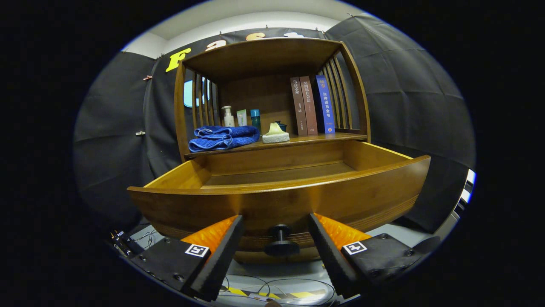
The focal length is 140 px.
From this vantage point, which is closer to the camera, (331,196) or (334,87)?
(331,196)

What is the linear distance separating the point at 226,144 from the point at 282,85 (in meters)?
0.489

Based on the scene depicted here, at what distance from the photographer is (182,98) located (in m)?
0.321

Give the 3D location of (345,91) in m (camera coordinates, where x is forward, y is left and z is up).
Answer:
(0.382, -0.241, 0.269)

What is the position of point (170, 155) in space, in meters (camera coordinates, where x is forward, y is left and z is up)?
(1.005, 0.954, 0.040)

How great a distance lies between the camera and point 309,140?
33.4 centimetres

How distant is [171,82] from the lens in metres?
0.817

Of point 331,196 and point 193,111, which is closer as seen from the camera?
point 331,196

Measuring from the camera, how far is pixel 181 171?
0.963ft

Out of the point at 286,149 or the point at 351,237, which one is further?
the point at 286,149

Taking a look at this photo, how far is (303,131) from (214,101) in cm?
46.6

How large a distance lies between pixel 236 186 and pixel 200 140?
19.0 centimetres

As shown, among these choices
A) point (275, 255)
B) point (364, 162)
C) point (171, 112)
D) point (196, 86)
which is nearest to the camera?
point (275, 255)

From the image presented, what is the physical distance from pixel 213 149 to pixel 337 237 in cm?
35.9

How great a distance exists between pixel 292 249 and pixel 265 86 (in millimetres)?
715

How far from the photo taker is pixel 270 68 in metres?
0.497

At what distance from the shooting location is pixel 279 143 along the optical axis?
1.100 ft

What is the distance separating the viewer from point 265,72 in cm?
54.9

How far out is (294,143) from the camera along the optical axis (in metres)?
0.332

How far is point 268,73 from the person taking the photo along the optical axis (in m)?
0.569

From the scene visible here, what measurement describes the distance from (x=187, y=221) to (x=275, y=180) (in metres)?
0.292

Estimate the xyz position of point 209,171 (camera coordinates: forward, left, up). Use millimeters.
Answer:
(468, 240, -50)

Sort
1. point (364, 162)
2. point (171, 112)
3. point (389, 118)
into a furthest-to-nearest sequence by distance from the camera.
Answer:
1. point (171, 112)
2. point (389, 118)
3. point (364, 162)
